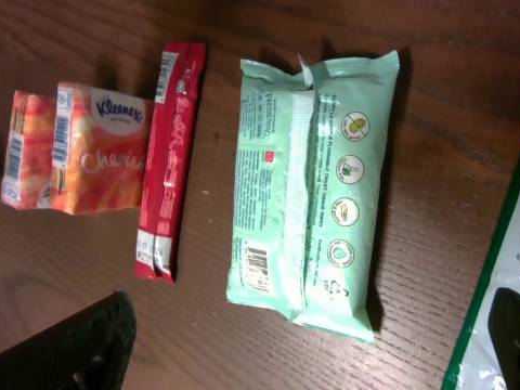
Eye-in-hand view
Query: After a 90-degree counterclockwise rotation of the image, is the pale green wipes packet seen at (308, 164) positioned above or below the tissue packet seen at (104, 117)?
A) below B) above
Result: B) above
Query: Compared with the spot now at the image centre, does the tissue packet seen at (104, 117) slip out of the picture earlier or later when the camera turns right?
A) earlier B) later
Result: A) earlier
Query: Going from the top of the image toward the bottom, which do you get to later: the pale green wipes packet seen at (308, 164) or the barcode seen at (256, 258)?
A) the barcode B) the pale green wipes packet
Result: A) the barcode
